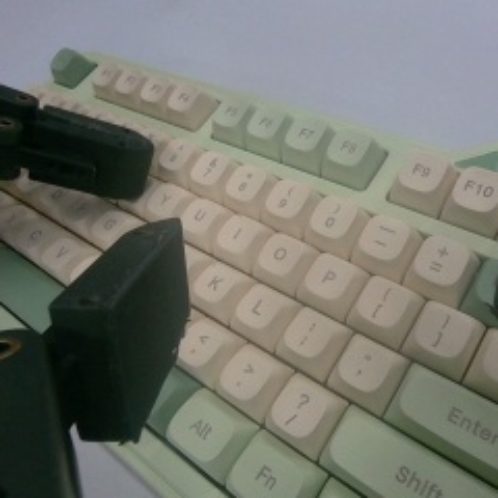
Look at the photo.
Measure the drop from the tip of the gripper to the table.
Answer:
The tips are 0.054 m up.
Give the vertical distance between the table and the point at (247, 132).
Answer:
Its height is 0.037 m.
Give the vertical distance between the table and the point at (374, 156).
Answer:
Its height is 0.034 m.
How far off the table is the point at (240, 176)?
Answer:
It's 0.035 m up.
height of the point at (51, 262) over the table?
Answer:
Its height is 0.029 m.
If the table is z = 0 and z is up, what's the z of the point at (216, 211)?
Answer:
Its height is 0.032 m.
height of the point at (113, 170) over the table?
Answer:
Its height is 0.045 m.
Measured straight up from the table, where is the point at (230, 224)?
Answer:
Its height is 0.031 m.
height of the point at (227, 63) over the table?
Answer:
It's 0.000 m up.
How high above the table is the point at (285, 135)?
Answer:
It's 0.038 m up.
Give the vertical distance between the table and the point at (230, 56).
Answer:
It's 0.000 m up.
